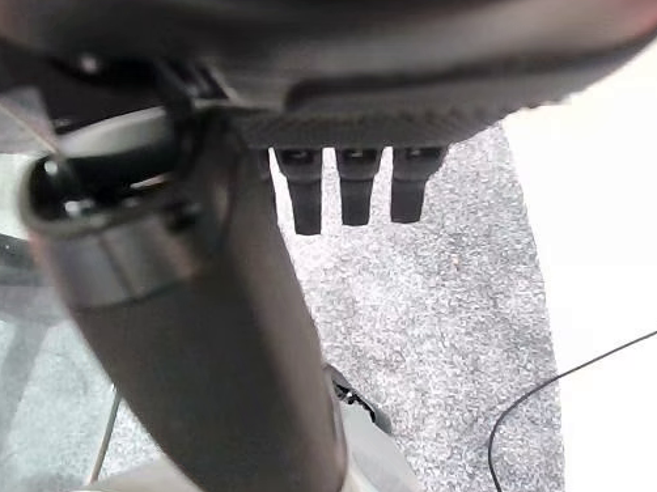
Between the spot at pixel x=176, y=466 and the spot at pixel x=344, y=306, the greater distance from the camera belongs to the spot at pixel x=344, y=306.
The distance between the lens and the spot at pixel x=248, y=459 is 2.9 inches.
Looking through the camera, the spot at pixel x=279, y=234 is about 2.6 inches away.
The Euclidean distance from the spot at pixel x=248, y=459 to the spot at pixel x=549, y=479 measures 22.1 inches.
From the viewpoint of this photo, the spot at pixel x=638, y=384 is 20.8 inches away.
